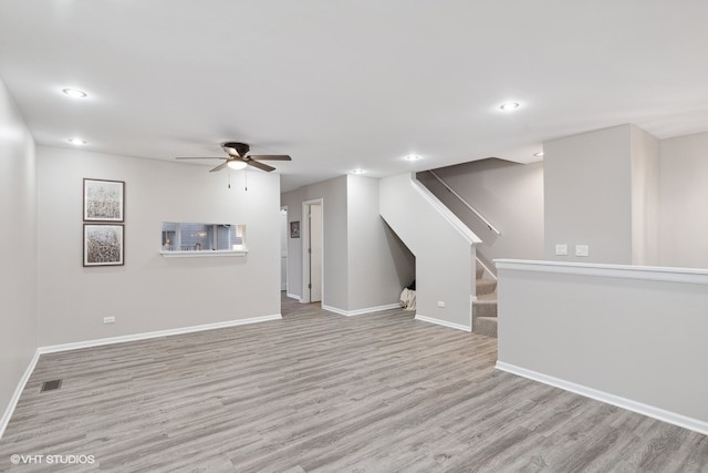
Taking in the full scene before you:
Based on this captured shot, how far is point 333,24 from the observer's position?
1978 mm

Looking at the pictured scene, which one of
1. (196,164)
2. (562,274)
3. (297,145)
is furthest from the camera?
(196,164)

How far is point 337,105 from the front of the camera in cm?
319

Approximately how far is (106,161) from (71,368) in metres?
2.63

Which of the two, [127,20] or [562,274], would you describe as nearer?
[127,20]

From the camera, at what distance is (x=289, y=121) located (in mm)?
3580

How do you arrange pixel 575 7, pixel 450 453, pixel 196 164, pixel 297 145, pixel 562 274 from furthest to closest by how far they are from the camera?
pixel 196 164
pixel 297 145
pixel 562 274
pixel 450 453
pixel 575 7

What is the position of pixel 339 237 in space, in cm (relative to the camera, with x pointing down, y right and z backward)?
(2, -28, -668)

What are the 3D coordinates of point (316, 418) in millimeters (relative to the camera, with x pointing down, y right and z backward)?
(1401, -286, -2789)

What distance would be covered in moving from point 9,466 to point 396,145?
4.38 meters

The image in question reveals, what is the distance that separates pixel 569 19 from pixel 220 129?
10.4ft

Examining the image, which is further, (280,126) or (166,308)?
(166,308)

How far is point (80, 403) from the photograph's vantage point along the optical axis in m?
3.07

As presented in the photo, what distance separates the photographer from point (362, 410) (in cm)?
291

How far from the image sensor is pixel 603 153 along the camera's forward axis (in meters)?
3.84

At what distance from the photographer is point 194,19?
192cm

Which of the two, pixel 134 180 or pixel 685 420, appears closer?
pixel 685 420

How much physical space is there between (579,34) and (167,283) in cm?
544

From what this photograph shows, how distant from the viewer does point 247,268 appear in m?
5.96

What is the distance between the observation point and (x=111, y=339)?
4.83m

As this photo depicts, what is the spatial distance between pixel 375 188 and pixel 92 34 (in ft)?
17.1

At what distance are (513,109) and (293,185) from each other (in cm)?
521

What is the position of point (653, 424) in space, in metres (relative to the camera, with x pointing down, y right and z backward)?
(1.39, 2.22, -2.68)
